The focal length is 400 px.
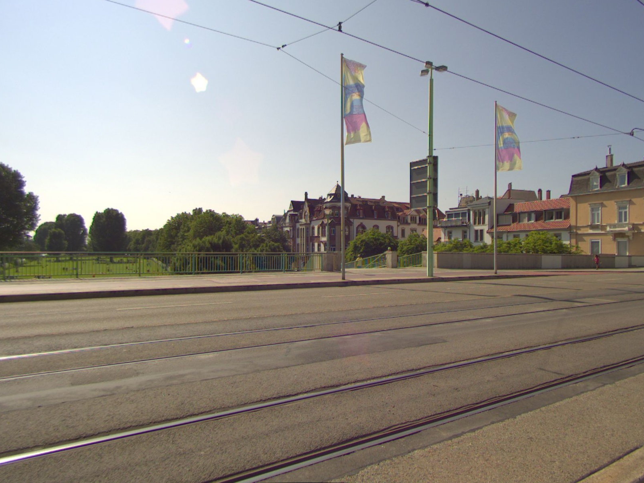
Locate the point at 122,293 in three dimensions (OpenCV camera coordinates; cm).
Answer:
(-646, 161, 1263)

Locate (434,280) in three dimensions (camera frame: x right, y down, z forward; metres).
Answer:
(5.26, 1.76, 18.82)

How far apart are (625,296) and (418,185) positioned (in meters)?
11.4

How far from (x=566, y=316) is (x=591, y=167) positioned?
48.3 m

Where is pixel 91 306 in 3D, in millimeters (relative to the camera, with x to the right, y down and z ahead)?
(-5640, 1524, 9516)

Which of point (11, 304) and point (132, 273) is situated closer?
point (11, 304)

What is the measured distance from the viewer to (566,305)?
32.8ft

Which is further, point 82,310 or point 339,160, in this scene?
point 339,160

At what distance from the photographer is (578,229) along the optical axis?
4878 centimetres

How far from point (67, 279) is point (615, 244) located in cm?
5243

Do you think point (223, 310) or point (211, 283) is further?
point (211, 283)

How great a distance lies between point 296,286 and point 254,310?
6408 millimetres

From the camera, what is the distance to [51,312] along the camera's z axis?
28.0 ft

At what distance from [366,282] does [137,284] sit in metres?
9.21

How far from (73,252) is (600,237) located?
52226 mm

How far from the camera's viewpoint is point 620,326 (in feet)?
24.6

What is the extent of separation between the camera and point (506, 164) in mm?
23785

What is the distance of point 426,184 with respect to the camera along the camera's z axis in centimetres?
2100

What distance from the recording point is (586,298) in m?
11.6

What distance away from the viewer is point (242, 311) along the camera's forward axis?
903cm

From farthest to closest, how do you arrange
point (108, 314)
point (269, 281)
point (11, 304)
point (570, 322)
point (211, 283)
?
1. point (269, 281)
2. point (211, 283)
3. point (11, 304)
4. point (108, 314)
5. point (570, 322)

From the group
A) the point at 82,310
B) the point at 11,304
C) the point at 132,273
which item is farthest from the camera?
the point at 132,273

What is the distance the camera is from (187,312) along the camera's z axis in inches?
343
